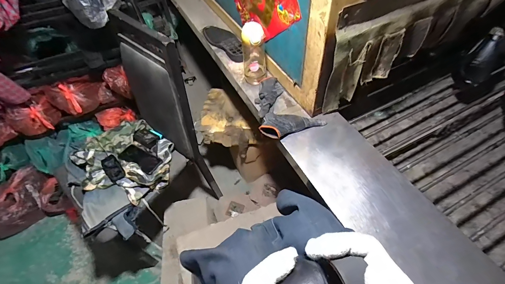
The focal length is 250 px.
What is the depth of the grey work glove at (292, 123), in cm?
71.6
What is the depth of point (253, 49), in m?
0.77
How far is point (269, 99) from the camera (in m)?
0.78
